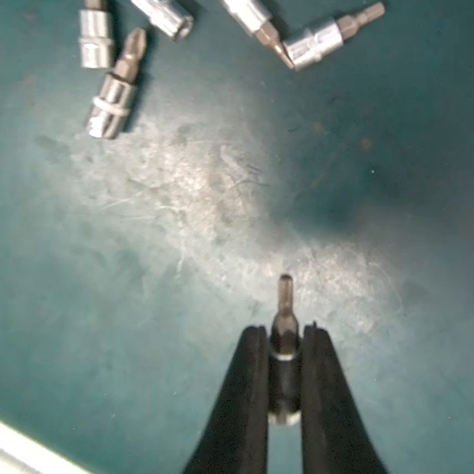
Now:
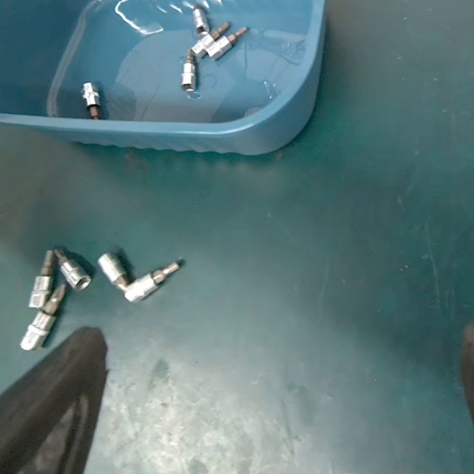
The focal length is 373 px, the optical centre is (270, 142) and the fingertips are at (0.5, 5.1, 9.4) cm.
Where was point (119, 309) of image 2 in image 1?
[262, 77]
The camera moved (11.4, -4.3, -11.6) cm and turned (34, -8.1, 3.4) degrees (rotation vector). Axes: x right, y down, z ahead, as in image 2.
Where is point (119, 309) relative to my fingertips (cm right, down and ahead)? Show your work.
Same point in image 1: (262, 77)
Lens distortion: small
With the camera's turn undone = (262, 77) rotated by (-34, 8.1, -3.4) degrees = (321, 309)
Shift in x = 321 - 119 = 202 px
Pixels from centre = 321 - 270 = 51 px
Depth = (focal length * move right - pixels from centre * move ahead) / shift = (373 * 11.4 - 51 * (-11.6)) / 202 = (4252.2 - (-591.6)) / 202 = 4843.8 / 202 = 24.0 cm
Right of the camera ~ -9.8 cm
Down from the camera ~ 10.0 cm
Offset = (right, down, depth) - fingertips = (-9.8, 10.0, 24.0) - (0.5, 5.1, 9.4) = (-10.3, 4.9, 14.6) cm
Between the fingers? no
